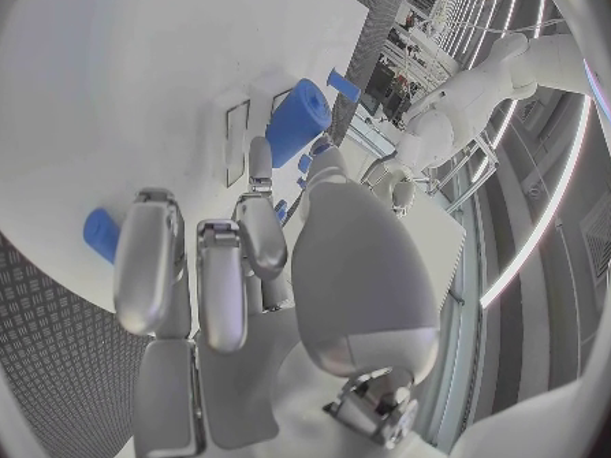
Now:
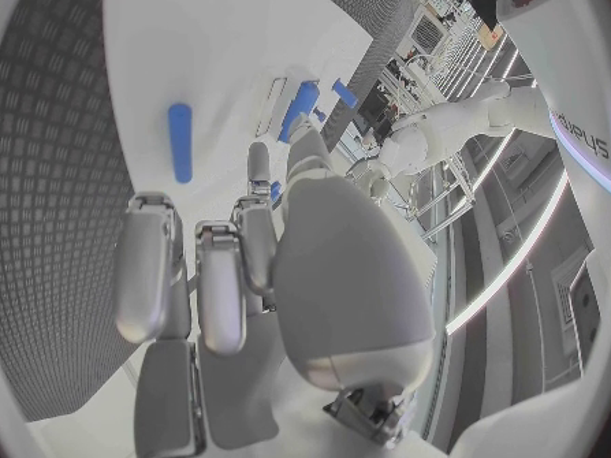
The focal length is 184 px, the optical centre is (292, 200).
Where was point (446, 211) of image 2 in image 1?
[468, 177]
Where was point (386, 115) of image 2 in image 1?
[393, 89]
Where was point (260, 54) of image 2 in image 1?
[198, 83]
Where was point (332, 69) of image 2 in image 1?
[326, 58]
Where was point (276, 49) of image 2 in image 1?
[225, 65]
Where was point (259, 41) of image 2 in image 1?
[188, 68]
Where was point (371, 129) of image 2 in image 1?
[380, 106]
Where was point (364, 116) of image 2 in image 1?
[371, 95]
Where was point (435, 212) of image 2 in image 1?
[457, 181]
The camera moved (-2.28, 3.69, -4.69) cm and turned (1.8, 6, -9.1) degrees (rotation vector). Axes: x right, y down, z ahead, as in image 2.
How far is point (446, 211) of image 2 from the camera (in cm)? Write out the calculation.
In image 1: (468, 177)
Lens distortion: too large to triangulate
Estimated depth ≈ 248.8 cm
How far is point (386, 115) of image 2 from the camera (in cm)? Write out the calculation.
In image 1: (393, 89)
Lens distortion: too large to triangulate
Estimated depth ≈ 160.9 cm
